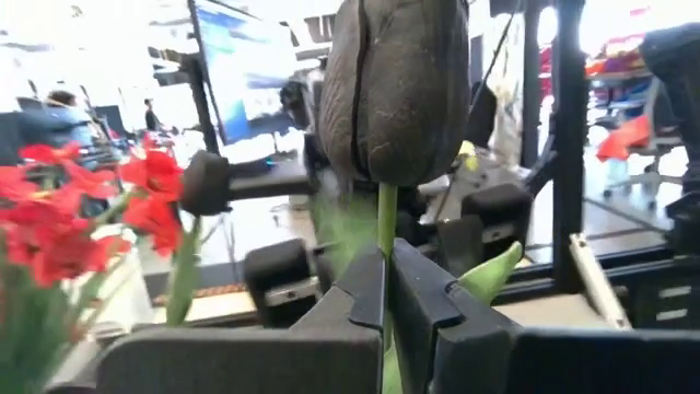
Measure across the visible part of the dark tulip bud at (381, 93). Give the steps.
Actual size ~ 3.9 cm
Endpoints: (323, 93), (468, 93)
Size in the image = 468 - 323 = 145 px
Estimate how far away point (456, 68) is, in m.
0.09
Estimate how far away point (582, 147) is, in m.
0.52
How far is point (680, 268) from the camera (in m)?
0.58
